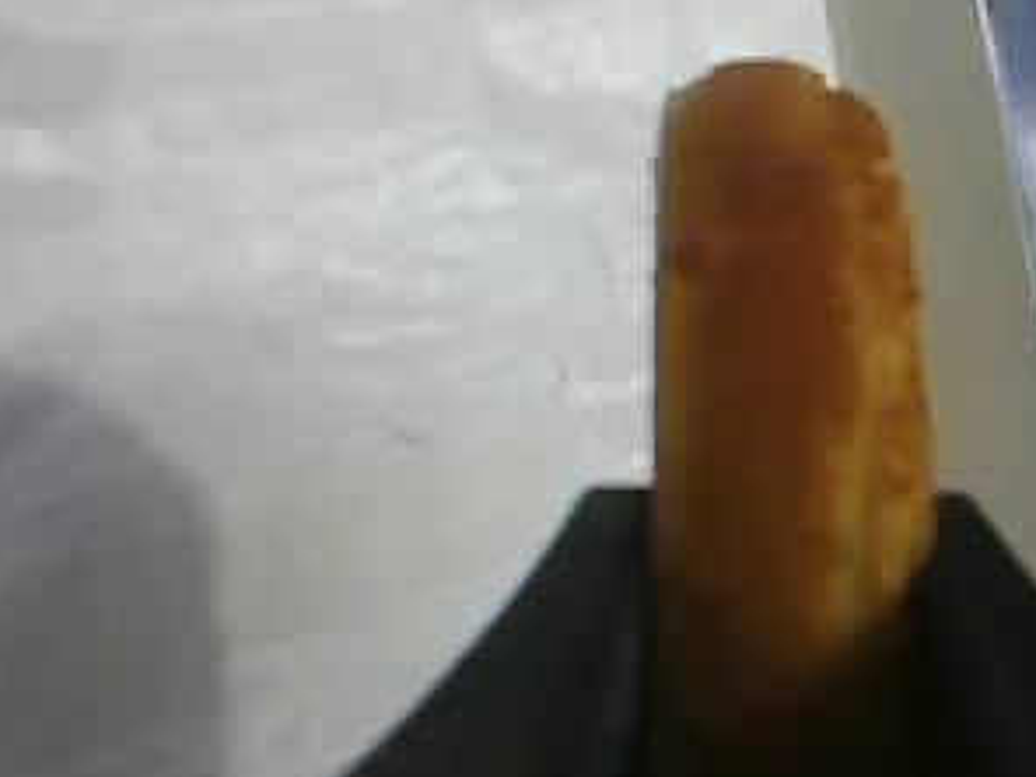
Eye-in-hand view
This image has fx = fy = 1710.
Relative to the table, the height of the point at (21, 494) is 0.0 cm.
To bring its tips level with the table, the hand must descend 12.2 cm.
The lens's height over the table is 21.4 cm.
